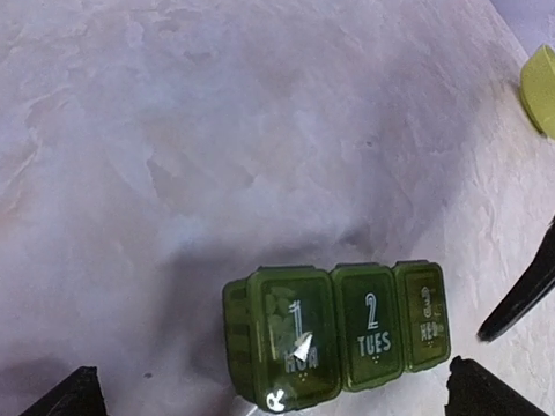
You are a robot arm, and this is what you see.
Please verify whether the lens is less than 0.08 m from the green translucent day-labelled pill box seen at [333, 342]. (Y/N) N.
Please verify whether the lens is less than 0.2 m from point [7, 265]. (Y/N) Y.
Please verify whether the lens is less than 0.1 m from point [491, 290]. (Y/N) N.
